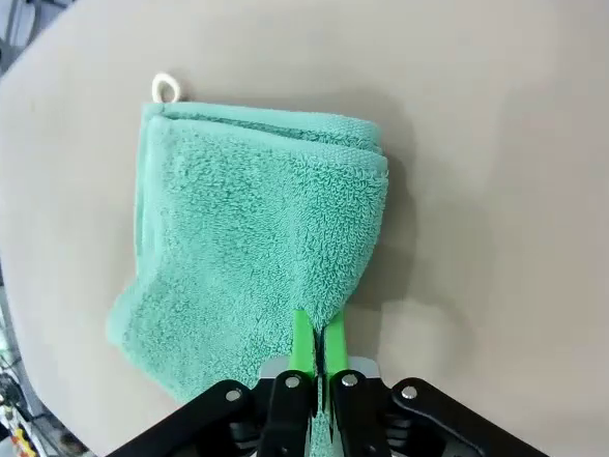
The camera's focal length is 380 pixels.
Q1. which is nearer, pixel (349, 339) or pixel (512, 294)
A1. Pixel (512, 294)

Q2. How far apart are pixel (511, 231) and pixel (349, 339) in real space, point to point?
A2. ~9.6 cm

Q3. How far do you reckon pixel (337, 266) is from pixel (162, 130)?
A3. ~13.4 cm

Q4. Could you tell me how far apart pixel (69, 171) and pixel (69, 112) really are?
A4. ~6.0 cm

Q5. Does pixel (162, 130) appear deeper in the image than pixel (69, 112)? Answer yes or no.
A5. No

